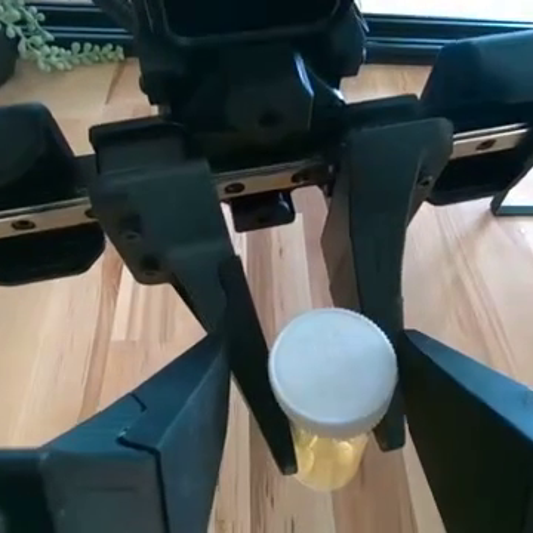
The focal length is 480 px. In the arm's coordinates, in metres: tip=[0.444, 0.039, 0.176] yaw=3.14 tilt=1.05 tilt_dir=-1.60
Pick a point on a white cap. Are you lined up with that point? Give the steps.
White cap: pixel (333, 361)
Spot straight below the gripper: (322, 348)
Gap right in the image ≈ 0.002 m
Gap up in the image ≈ -0.008 m
Image right, in the arm's axes = (cos(yaw), sin(yaw)) = (cos(3.14), sin(3.14)) = (-1.000, 0.002)
Image up, in the arm's axes = (-sin(yaw), cos(yaw)) = (-0.002, -1.000)
Move = gap right × image right + gap up × image up = 0.002 × (-1.000, 0.002) + (-0.008) × (-0.002, -1.000) = (-0.002, 0.008) m
Target = tip + move = (0.444, 0.039) + (-0.002, 0.008) = (0.442, 0.047) m
Length of the move = √((-0.002)² + 0.008²) = 0.008 m
Lined up (within 0.02 m)? 0.008 < 0.02, so yes
